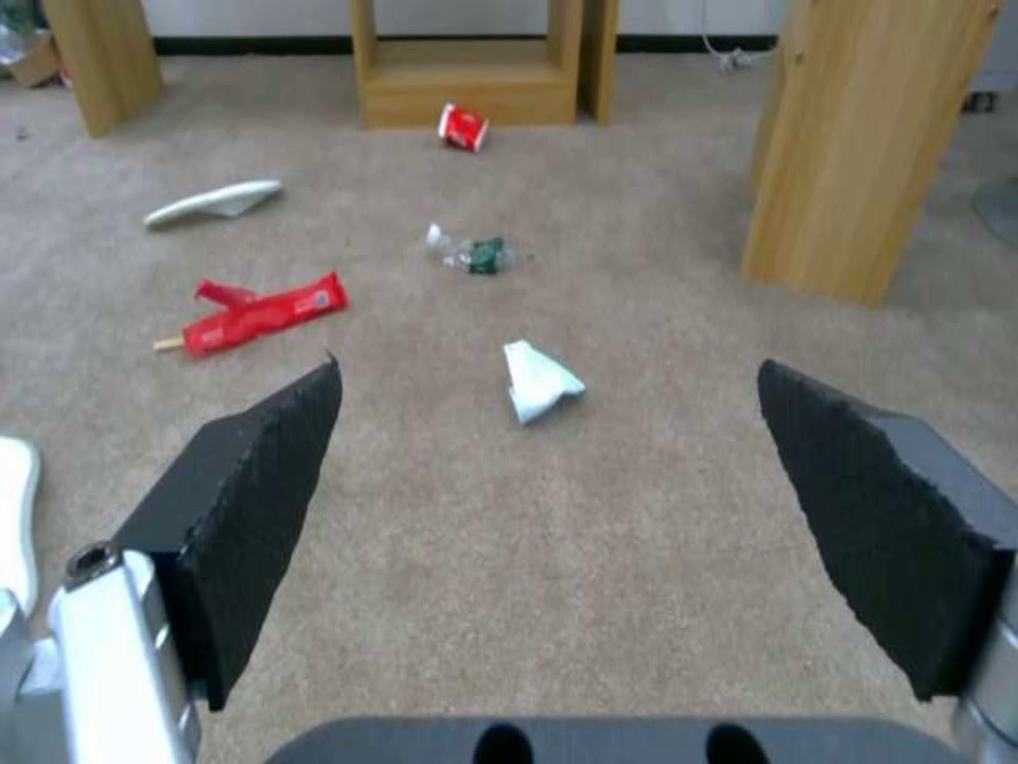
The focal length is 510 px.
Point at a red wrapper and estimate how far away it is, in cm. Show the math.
Location: (461, 128)
Opposite edges: (440, 119), (484, 137)
Size in pixels = √((484 - 440)² + (137 - 119)²) = 48 px
True size ≈ 11.8 cm
Depth = focal length · true size / size in pixels = 510 · 11.8 / 48 = 125.4 cm
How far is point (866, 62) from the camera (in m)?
0.75
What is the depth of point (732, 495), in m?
0.63
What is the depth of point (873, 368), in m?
0.79
